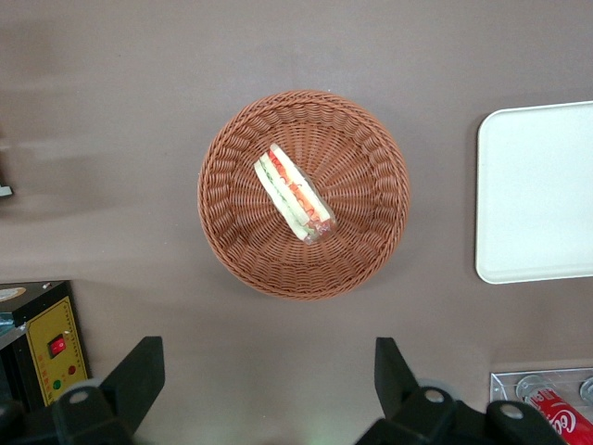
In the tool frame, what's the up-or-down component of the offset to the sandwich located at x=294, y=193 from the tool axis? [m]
up: 0.046 m
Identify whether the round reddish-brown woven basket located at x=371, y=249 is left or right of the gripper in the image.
right
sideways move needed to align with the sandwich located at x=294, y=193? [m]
right: 0.008 m
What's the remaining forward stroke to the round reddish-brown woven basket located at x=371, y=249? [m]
0.364 m
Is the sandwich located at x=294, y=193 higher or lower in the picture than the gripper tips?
higher
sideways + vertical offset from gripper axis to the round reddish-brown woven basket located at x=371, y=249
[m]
right: 0.120 m / down: 0.042 m
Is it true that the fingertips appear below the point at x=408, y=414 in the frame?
no
